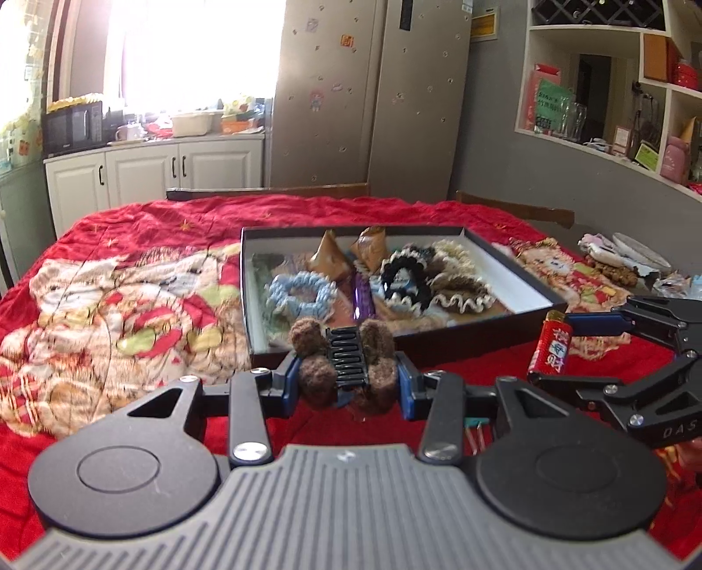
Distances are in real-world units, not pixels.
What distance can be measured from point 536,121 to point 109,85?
239.5cm

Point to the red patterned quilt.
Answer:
[132, 246]

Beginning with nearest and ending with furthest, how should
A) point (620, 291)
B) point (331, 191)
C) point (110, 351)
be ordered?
point (110, 351)
point (620, 291)
point (331, 191)

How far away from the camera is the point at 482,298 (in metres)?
0.334

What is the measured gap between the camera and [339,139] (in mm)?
1344

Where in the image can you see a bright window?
[193, 48]

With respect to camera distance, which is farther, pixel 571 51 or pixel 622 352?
pixel 571 51

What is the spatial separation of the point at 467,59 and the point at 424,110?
39.6cm

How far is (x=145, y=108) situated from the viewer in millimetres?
1556

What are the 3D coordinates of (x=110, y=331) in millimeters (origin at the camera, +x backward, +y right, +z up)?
(-243, -221, -49)

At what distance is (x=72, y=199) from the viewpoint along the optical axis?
1.338 meters

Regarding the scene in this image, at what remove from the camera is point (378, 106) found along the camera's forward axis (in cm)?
131.2

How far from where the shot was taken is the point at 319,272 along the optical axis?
332 mm

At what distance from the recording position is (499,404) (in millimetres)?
83

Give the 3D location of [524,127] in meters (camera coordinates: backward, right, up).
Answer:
(-1.155, 0.765, 0.655)

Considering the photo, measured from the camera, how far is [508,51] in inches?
44.06

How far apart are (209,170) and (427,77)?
1200 mm

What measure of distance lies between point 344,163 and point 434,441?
1.450m

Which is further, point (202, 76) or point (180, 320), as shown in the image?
point (202, 76)

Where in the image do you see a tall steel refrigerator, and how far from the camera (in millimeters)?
(373, 92), 1276 millimeters
